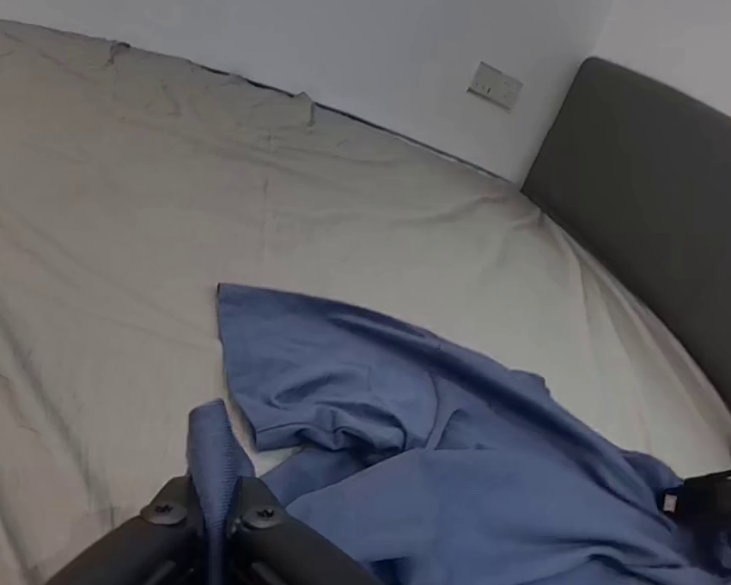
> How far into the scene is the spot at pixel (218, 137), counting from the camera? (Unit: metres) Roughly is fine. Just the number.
0.74
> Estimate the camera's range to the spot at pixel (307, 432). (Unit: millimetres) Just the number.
327
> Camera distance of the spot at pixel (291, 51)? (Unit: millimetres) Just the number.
1164
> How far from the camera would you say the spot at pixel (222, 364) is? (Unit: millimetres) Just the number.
353
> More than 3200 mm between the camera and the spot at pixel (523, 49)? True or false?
false
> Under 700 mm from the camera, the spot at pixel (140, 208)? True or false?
true
